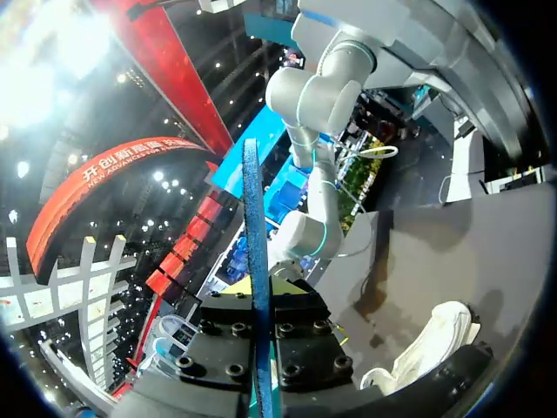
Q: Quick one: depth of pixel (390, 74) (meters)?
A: 0.32m or so.
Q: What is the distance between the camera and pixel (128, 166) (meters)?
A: Its depth is about 3.05m.
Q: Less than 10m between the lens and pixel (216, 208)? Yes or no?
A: yes
